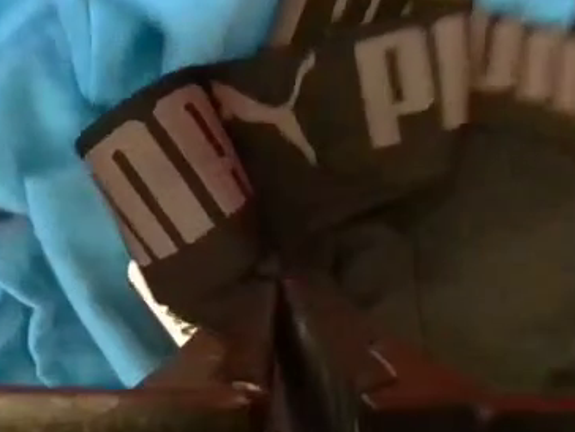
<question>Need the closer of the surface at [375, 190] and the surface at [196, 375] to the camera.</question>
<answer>The surface at [196, 375] is in front.</answer>
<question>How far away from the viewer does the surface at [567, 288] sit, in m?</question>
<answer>It's 0.145 m away.</answer>
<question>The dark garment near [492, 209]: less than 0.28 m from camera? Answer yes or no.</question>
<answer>yes</answer>
